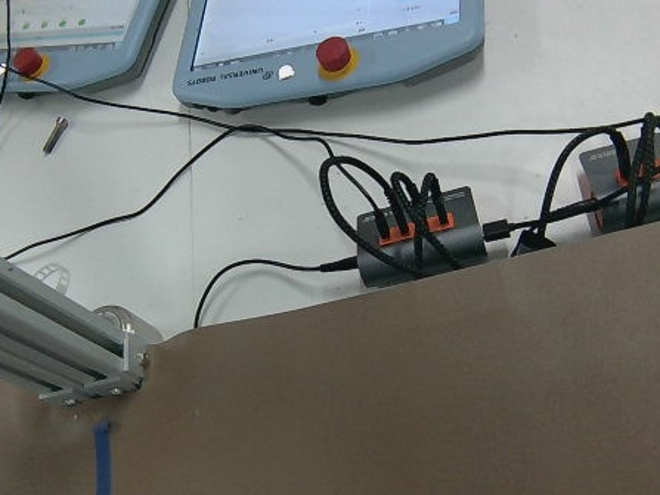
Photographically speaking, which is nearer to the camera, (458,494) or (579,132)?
(458,494)

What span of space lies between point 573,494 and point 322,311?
173mm

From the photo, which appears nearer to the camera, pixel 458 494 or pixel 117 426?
pixel 458 494

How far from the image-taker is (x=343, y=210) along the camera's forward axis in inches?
22.72

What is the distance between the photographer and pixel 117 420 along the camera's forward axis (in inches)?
16.96

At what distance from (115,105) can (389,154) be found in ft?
1.046

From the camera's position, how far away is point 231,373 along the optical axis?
421 mm

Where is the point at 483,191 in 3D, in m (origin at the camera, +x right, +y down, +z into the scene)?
(0.122, -0.045, 0.547)

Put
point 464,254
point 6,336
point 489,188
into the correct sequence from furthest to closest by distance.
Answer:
point 489,188
point 464,254
point 6,336

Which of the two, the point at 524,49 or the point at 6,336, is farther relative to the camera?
the point at 524,49

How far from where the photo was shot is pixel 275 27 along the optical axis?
2.152ft

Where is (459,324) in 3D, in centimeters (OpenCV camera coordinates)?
(7.5, 4.4, 39.3)

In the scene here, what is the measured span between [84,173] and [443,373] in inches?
18.44

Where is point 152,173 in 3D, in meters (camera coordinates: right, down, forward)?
(-0.174, -0.072, 0.667)

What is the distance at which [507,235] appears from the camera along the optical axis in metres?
0.494

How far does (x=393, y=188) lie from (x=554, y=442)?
19.0 cm

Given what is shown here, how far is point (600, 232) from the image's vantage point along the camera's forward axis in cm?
49.6

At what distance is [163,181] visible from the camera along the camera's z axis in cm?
65.8

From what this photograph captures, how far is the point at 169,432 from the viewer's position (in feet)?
1.368

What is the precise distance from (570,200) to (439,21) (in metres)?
0.195

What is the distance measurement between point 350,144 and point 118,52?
28.6cm

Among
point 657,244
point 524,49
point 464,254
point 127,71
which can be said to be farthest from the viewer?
point 127,71

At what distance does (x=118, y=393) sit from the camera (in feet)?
1.426
